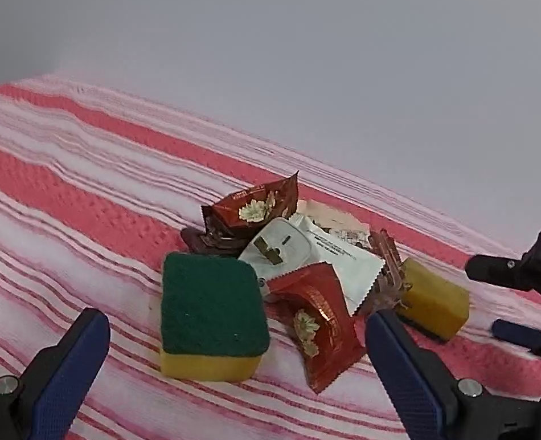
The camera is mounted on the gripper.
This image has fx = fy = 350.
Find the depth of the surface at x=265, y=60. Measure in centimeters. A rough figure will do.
about 44 cm
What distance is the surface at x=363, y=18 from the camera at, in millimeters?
about 388 mm
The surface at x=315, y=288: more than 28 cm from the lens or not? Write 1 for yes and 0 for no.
0
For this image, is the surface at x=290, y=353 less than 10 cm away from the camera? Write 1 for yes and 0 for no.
0
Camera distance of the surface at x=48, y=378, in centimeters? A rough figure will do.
about 6 cm
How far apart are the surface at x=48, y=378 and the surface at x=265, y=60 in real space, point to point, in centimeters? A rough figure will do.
about 45 cm
